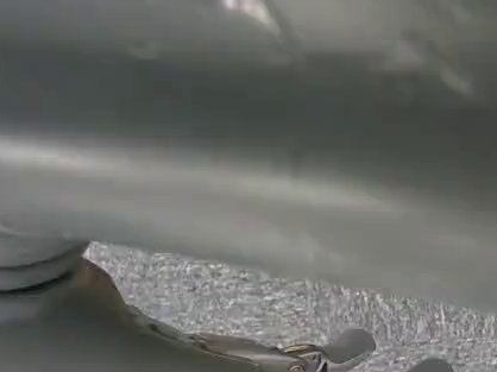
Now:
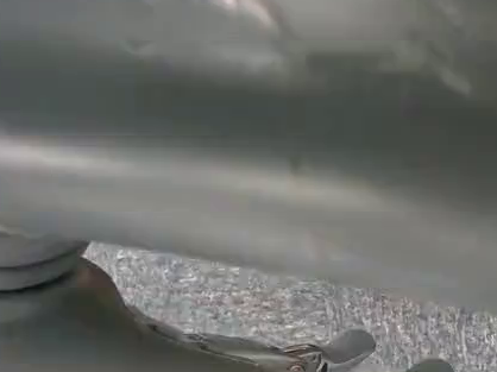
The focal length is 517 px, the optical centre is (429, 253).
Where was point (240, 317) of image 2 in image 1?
[218, 289]
